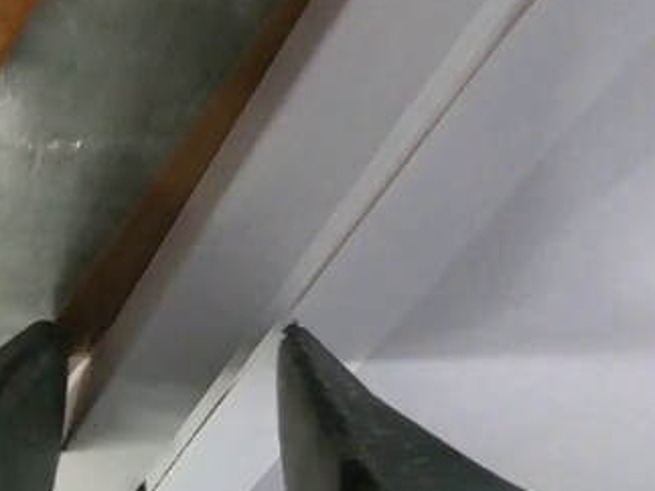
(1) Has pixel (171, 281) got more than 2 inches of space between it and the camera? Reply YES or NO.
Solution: YES
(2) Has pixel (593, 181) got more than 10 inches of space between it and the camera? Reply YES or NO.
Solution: NO
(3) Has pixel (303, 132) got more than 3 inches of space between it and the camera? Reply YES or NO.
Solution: YES
